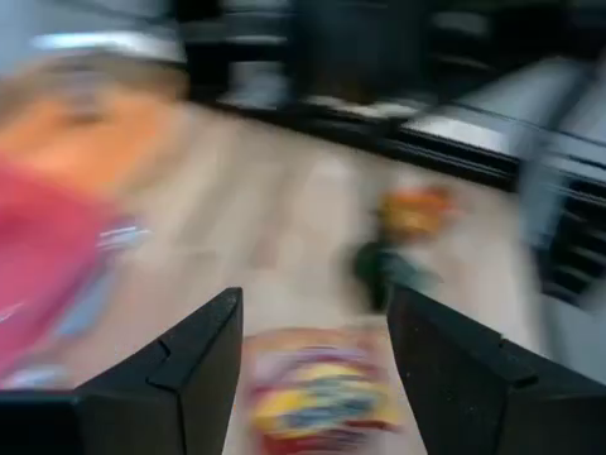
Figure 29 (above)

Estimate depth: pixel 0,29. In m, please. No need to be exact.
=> 0.73 m or so.
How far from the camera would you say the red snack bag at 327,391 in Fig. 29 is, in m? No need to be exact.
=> It's about 0.32 m away.
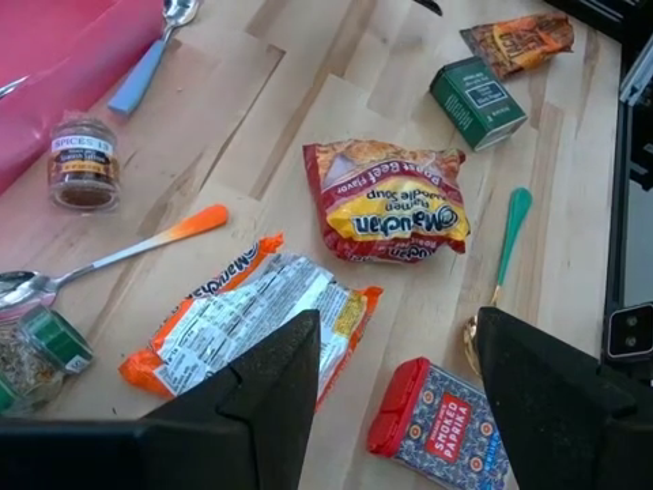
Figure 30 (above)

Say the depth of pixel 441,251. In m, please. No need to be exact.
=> It's 0.37 m away.
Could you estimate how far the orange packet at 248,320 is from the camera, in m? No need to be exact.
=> Roughly 0.27 m.
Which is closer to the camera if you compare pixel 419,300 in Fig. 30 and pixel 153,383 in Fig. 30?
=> Pixel 153,383 in Fig. 30 sits closer.
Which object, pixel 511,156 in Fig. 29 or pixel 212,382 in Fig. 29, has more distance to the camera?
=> Pixel 511,156 in Fig. 29 is deeper.
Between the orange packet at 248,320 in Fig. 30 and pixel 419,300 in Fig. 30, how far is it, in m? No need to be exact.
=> ~0.14 m
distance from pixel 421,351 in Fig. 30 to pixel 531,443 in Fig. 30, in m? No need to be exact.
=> That's roughly 0.26 m.
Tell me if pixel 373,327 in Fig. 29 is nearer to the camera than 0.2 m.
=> no
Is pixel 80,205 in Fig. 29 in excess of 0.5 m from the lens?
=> no
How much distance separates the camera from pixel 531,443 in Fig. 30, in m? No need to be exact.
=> 0.08 m, roughly.
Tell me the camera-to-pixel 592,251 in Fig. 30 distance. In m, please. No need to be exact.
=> Roughly 0.41 m from the viewpoint.
